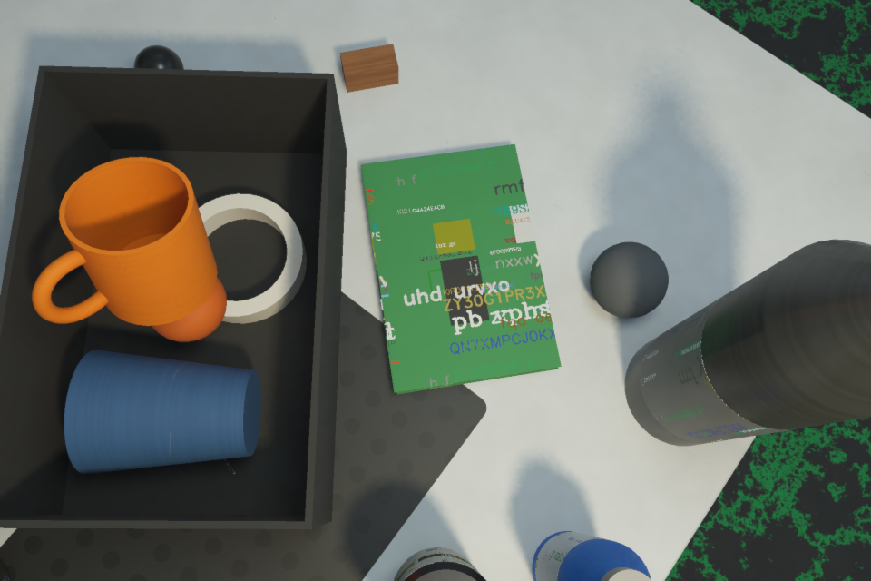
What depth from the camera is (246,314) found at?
0.55 meters

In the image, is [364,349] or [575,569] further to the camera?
[364,349]

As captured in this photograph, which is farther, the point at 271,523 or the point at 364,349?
the point at 364,349

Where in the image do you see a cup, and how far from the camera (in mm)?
(158,412), 477 mm

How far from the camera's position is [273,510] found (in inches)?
21.21

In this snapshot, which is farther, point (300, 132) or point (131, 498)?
point (300, 132)

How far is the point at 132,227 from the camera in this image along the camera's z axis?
503mm

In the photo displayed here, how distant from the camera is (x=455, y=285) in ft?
1.90

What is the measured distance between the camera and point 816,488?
130.1 cm

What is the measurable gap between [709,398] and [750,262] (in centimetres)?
22.1

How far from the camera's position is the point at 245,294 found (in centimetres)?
58.1

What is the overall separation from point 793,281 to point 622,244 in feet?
0.71

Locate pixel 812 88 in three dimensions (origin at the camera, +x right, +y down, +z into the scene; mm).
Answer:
(339, -181, 656)

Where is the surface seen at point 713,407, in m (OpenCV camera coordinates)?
(0.166, 0.070, 0.436)

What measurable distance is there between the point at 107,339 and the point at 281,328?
0.13 m

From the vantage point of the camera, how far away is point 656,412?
20.56 inches

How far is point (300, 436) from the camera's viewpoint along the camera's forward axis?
55.4 centimetres

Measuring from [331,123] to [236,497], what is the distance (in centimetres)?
28.1
